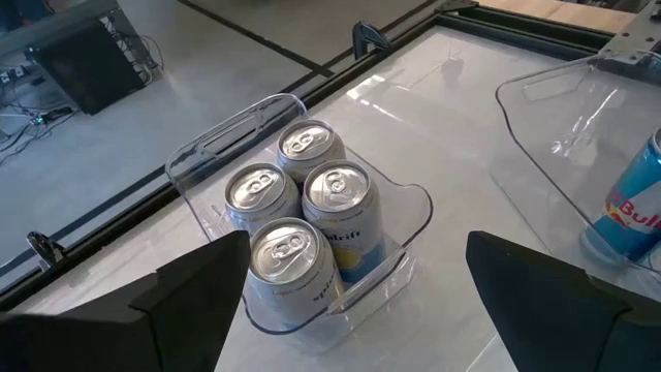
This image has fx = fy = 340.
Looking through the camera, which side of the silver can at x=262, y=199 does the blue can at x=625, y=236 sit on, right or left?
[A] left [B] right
[B]
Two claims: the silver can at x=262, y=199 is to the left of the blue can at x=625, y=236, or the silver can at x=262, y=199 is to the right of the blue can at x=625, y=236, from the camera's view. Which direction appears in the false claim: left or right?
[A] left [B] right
[B]
